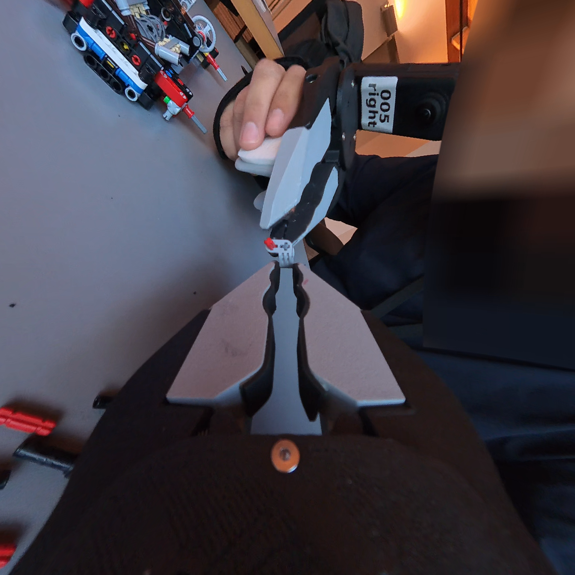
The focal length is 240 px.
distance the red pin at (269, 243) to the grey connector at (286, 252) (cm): 1.1
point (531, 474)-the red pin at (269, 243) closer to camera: red pin at (269, 243)
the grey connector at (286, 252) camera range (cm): 14.0
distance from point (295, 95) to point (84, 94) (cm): 13.1
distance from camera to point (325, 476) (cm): 4.7
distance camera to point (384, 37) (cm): 448.2
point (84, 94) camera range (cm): 14.6
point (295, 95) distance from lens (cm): 16.8
